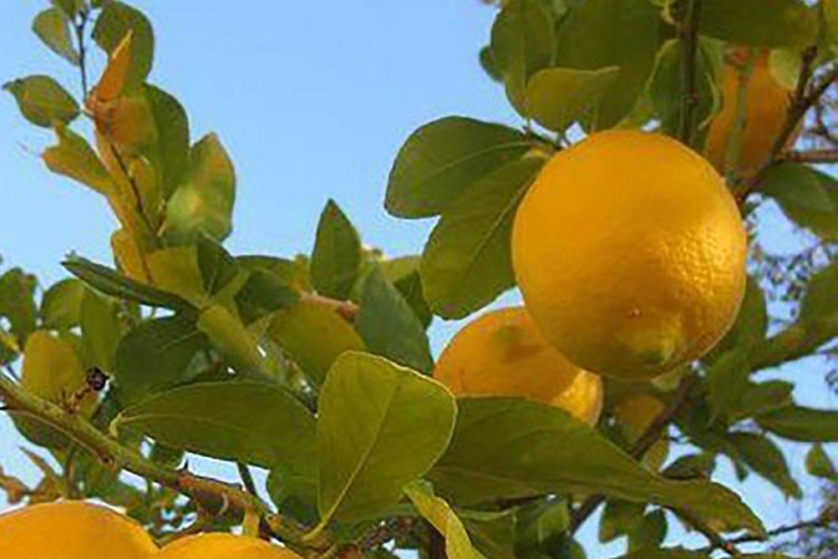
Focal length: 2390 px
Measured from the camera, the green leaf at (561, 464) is 64 centimetres away.
